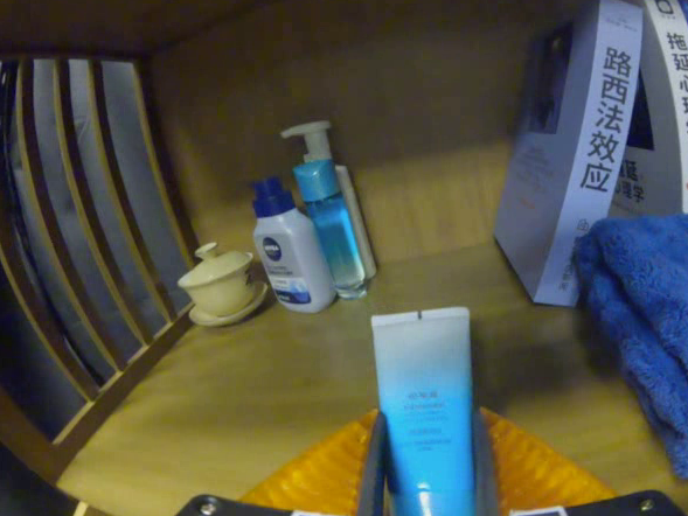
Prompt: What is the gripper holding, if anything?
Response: A white and blue squeeze tube

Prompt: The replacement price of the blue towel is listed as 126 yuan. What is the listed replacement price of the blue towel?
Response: 126 yuan

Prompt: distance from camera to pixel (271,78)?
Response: 364mm

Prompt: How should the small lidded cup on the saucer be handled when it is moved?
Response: Gently, keeping it upright

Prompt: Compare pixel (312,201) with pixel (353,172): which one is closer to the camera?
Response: pixel (312,201)

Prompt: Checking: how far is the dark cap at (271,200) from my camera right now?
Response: 324mm

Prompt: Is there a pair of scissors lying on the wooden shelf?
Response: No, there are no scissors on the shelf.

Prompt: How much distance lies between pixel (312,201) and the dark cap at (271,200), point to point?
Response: 36mm

